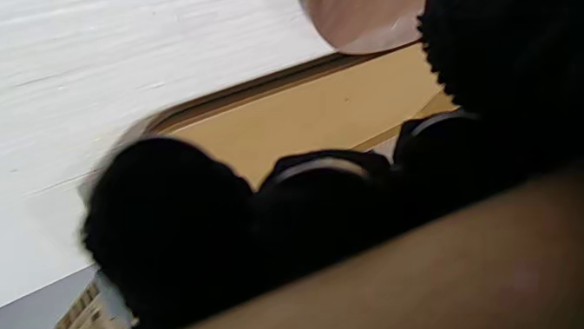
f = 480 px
far object the point at x=217, y=7 vs the point at x=42, y=183: the point at x=42, y=183
the point at x=93, y=46 distance to camera: 19.2 cm
estimated depth of the point at x=220, y=69: 24.9 cm
the point at x=93, y=46 to the point at x=217, y=7 dist: 5.1 cm
true distance the point at x=42, y=183 to the point at x=44, y=69: 9.4 cm
depth of the point at x=44, y=69: 19.0 cm
measured depth of the point at x=134, y=124: 25.6 cm
